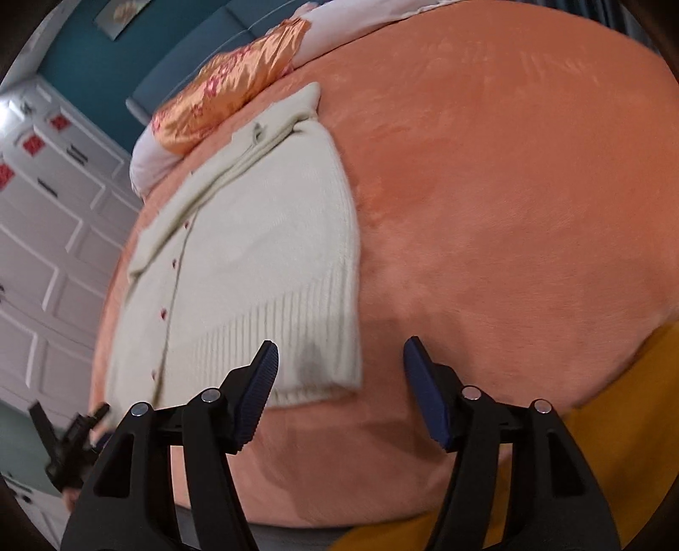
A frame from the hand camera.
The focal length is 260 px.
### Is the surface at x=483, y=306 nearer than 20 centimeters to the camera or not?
yes

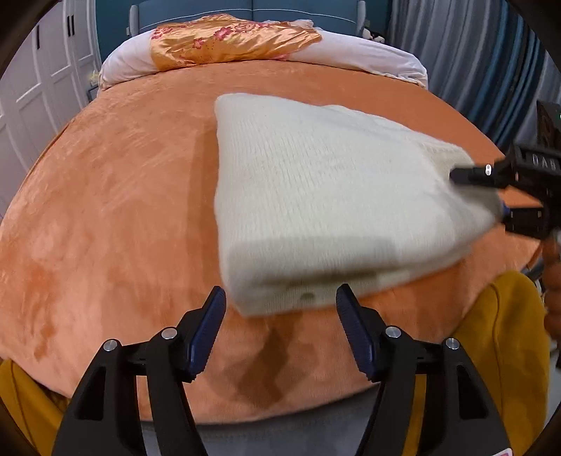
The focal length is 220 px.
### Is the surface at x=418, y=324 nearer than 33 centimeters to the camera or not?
yes

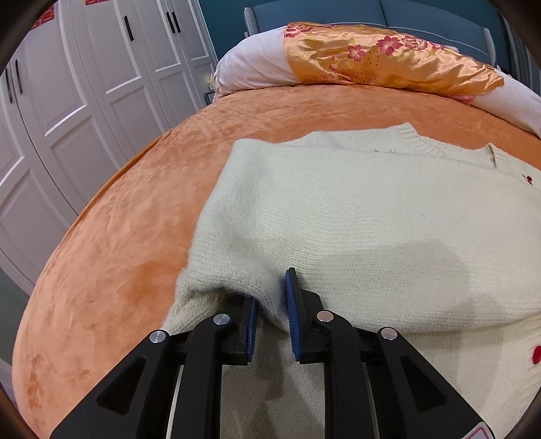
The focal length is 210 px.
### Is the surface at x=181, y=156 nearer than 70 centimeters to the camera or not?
yes

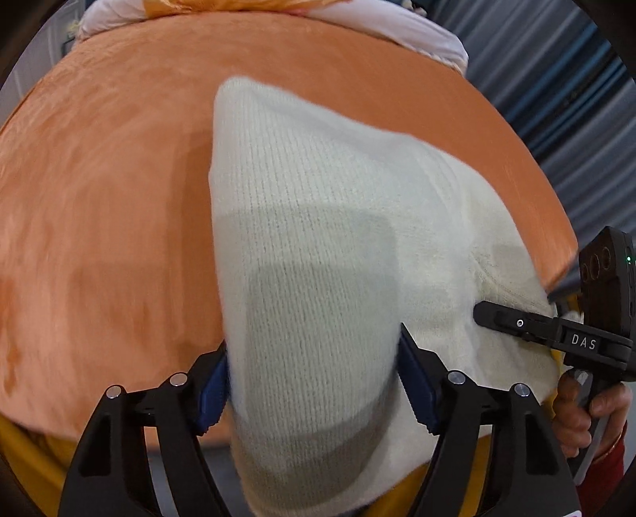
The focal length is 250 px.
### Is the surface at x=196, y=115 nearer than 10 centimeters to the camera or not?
no

